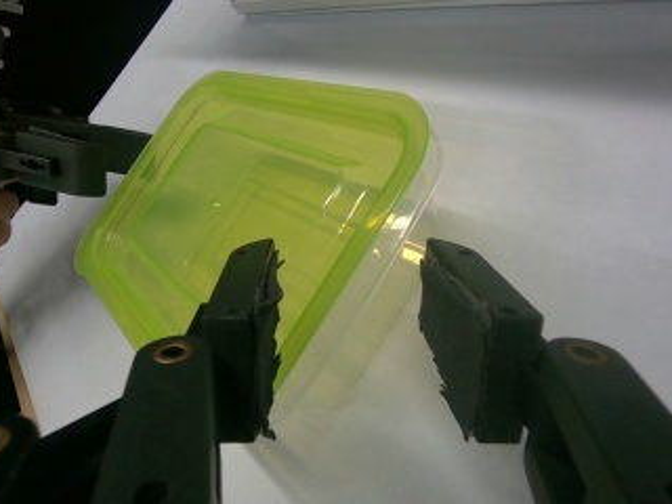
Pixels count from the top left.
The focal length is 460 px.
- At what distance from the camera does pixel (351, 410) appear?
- Roughly 15.6 centimetres from the viewpoint.
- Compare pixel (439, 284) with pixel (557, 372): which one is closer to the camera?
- That would be pixel (557, 372).
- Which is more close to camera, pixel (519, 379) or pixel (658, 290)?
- Looks like pixel (519, 379).
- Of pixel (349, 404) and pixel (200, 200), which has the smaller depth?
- pixel (349, 404)
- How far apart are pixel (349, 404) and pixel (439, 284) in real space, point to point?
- I'd say 8.0 centimetres.
